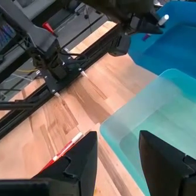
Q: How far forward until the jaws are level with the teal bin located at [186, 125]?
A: Around 8.6 inches forward.
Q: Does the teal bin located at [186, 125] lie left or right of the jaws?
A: Right, no doubt.
